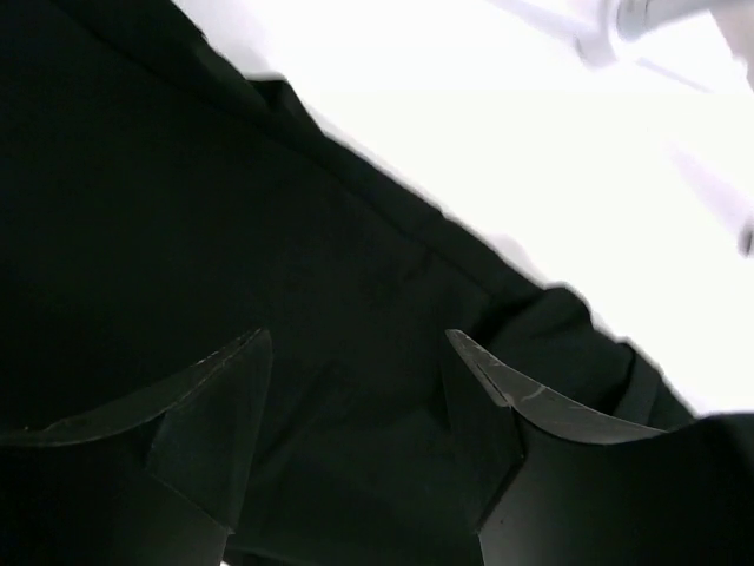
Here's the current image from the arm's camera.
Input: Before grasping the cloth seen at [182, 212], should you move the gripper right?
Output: No
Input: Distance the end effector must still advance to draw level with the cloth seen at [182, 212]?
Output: Around 7.8 centimetres
